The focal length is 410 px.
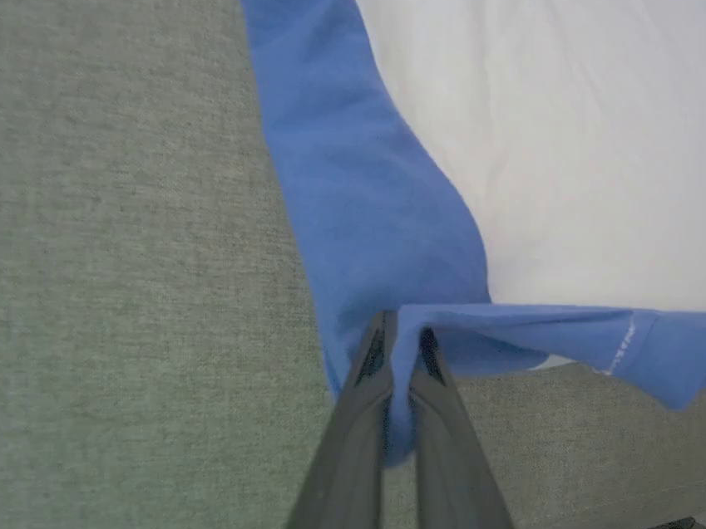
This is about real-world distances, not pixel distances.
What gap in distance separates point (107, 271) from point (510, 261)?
13.0 centimetres

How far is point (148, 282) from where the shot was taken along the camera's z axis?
119 millimetres

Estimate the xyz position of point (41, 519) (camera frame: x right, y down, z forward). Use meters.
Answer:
(-0.073, 0.060, 0.104)

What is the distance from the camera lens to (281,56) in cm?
14.5

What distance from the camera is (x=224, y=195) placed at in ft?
0.425

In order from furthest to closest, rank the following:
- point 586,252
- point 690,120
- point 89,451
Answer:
point 690,120 > point 586,252 > point 89,451

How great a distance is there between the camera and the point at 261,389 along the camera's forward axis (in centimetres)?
11.9

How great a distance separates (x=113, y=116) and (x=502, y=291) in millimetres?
139

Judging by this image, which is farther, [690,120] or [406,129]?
[690,120]

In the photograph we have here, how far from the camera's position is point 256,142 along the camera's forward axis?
13.8cm

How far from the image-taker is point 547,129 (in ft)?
0.564

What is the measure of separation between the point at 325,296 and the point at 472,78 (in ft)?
0.376

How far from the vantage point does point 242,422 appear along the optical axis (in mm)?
116

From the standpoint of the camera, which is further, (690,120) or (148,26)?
(690,120)

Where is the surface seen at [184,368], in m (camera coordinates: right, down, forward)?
(-0.044, 0.028, 0.117)

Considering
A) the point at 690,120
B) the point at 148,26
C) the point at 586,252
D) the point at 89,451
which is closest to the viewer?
the point at 89,451

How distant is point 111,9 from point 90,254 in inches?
3.24

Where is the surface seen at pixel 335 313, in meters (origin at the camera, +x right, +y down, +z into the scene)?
(-0.005, 0.014, 0.120)

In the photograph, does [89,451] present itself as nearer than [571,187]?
Yes

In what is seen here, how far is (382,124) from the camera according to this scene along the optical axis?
14.2cm

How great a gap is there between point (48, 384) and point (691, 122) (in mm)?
298

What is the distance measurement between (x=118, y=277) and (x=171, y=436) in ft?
0.145

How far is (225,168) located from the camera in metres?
0.132
